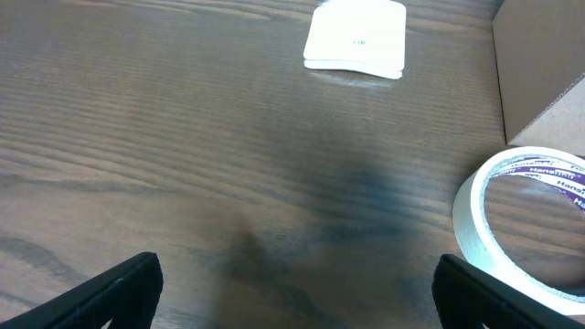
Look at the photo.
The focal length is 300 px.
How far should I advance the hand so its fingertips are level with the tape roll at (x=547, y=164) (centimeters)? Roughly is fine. 9 cm
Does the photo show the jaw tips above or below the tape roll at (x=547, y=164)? below
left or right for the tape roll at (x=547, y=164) right
